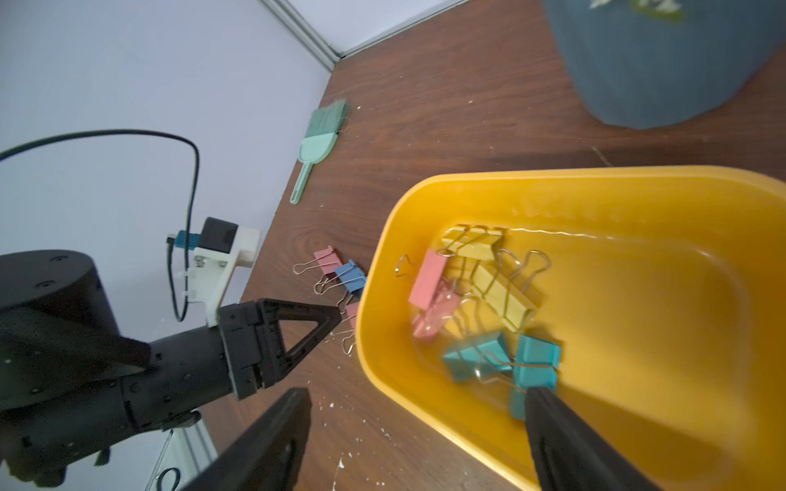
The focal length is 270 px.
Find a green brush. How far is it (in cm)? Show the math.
Pixel: (328, 118)
Endpoints: (292, 203), (335, 101)
Size in pixels = √((335 - 292)² + (203 - 101)²) = 111 px
Real size ≈ 20.9 cm
Depth = focal length × real size / size in pixels = 270 × 20.9 / 111 = 50.8 cm
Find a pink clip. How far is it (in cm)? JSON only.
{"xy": [421, 295], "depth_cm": 25.9}
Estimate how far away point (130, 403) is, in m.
0.183
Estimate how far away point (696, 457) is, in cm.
14.4
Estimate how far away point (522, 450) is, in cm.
16.2
